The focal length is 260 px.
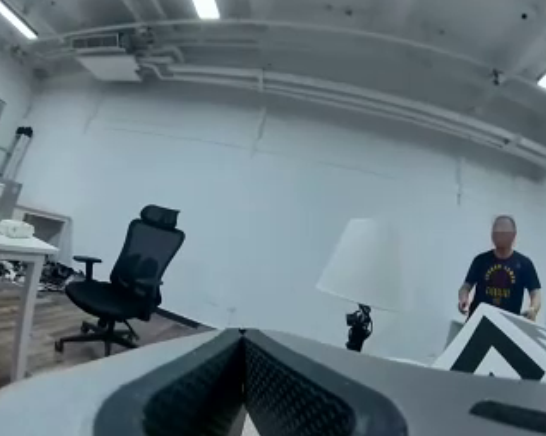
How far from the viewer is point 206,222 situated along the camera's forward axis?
110.97 inches

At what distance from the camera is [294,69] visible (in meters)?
2.915

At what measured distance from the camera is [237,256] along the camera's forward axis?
9.005 feet

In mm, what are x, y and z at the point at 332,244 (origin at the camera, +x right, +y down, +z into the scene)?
(627, 282, 2728)

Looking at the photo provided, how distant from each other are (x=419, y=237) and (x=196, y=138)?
2.838 m

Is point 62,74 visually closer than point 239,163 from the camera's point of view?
No

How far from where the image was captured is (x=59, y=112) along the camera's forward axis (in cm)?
322.2

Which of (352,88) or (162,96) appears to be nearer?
(352,88)

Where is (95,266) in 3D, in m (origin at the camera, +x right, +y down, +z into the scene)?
(-2.208, 0.649, 2.771)

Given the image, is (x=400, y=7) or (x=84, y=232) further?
(x=84, y=232)

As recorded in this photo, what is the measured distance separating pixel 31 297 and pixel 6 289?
61.25 inches

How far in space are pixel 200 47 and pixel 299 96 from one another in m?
1.573

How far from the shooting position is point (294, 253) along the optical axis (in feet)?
8.958

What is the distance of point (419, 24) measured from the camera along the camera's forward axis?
2.354m

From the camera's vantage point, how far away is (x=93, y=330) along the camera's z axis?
158.4cm

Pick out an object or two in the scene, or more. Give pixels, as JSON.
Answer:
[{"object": "person", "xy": [500, 273]}]

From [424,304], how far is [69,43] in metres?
5.729

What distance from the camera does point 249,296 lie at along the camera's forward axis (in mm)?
2674
